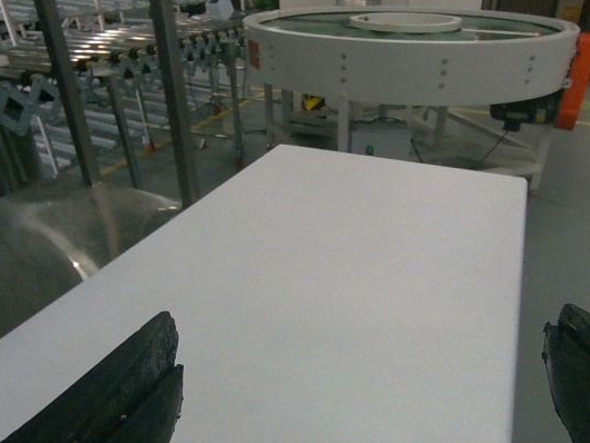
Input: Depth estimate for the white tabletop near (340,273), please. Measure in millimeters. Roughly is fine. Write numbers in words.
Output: five hundred sixty-five millimetres
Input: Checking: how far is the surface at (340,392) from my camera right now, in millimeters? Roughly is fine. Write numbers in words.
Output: three hundred ninety-nine millimetres
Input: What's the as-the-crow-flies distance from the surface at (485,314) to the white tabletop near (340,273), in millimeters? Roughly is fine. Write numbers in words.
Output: one hundred seventy-eight millimetres
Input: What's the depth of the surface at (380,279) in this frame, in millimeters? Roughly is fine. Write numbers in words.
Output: five hundred forty-nine millimetres
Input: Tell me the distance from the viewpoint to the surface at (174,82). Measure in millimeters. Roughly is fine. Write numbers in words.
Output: one thousand one hundred twenty-five millimetres
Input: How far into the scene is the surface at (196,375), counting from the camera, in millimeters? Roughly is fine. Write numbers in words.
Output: four hundred twenty-seven millimetres
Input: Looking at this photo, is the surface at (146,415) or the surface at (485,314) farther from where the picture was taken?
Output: the surface at (485,314)
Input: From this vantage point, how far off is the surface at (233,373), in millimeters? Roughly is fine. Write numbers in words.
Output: four hundred twenty-seven millimetres
